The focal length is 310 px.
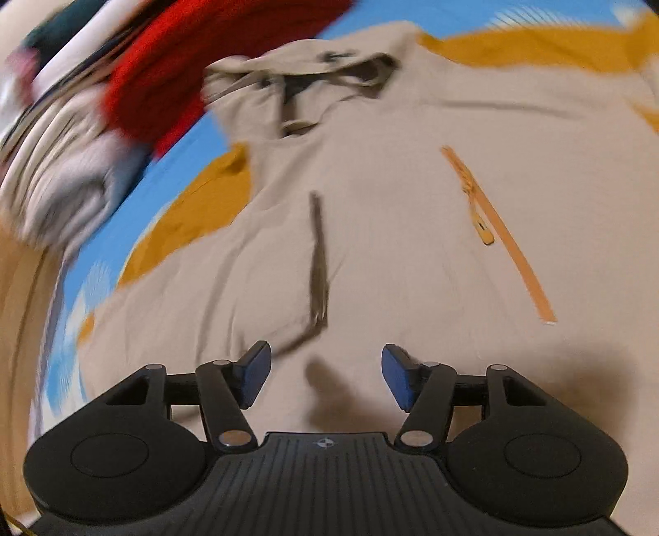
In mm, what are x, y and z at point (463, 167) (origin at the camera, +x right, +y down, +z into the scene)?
(95, -77, 191)

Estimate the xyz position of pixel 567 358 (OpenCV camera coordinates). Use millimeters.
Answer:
(122, 42, 117)

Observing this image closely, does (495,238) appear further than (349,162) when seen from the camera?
No

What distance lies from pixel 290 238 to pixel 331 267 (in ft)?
0.15

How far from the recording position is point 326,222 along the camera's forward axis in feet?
0.76

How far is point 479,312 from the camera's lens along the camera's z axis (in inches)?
6.06

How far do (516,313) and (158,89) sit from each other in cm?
69.3

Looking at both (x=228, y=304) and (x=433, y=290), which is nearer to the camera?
(x=433, y=290)

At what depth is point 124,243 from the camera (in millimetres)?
511

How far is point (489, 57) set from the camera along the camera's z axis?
0.22m

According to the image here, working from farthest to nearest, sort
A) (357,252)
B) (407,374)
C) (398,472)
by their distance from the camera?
1. (357,252)
2. (407,374)
3. (398,472)

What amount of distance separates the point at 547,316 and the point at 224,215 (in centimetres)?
30.7

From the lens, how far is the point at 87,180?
1.813 feet

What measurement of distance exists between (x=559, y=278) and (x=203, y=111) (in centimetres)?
68.3

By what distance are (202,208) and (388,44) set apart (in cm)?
27.9

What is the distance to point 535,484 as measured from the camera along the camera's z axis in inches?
1.42

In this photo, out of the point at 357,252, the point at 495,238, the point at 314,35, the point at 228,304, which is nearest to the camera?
the point at 495,238

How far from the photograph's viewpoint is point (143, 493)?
0.04 metres

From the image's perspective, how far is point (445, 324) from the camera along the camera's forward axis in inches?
6.36

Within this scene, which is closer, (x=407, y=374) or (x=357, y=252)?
(x=407, y=374)

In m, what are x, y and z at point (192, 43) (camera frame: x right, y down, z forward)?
(-0.257, -0.442, 0.413)

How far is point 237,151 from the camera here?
30.9cm

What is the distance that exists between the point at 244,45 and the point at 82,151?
46.8 cm
